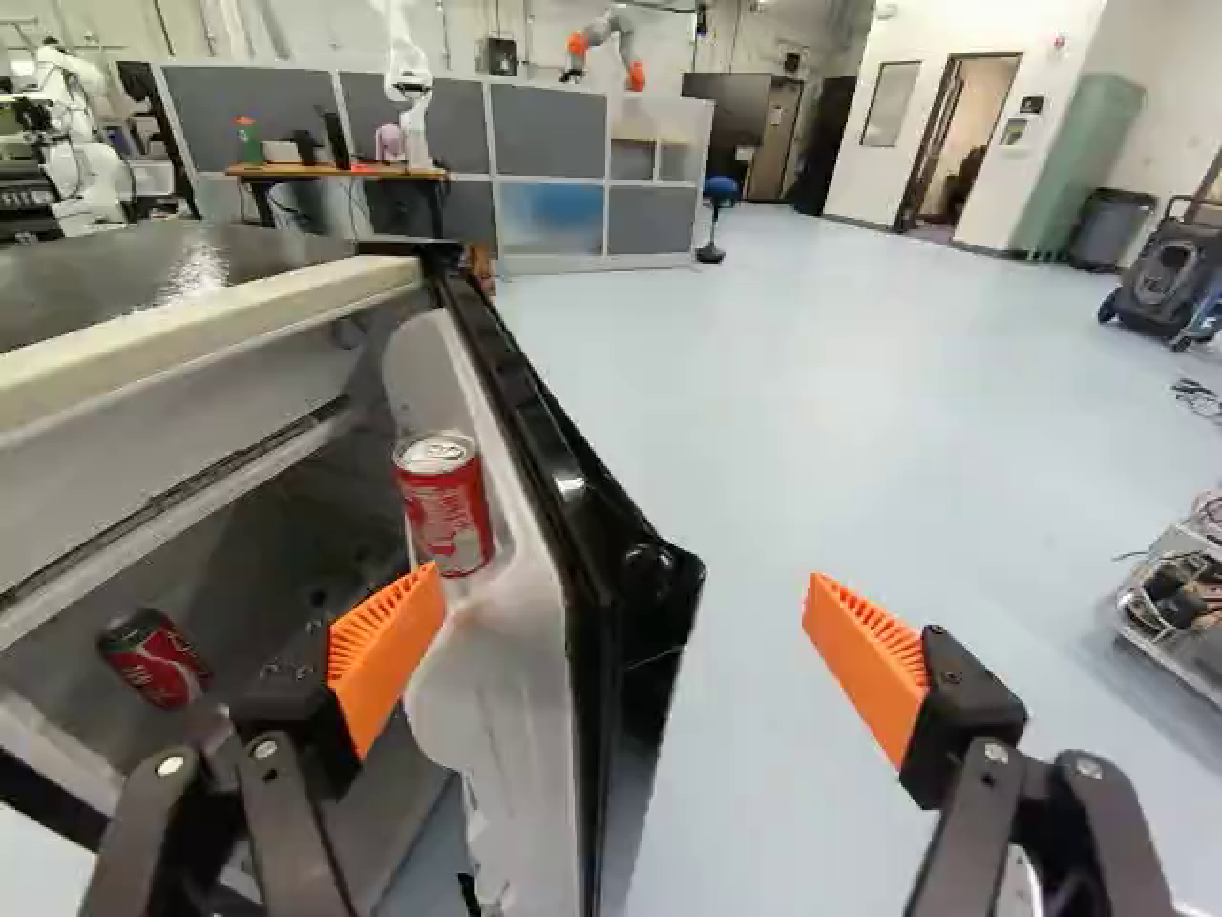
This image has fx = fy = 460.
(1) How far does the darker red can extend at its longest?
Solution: About 114mm
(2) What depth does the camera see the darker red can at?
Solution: About 440mm
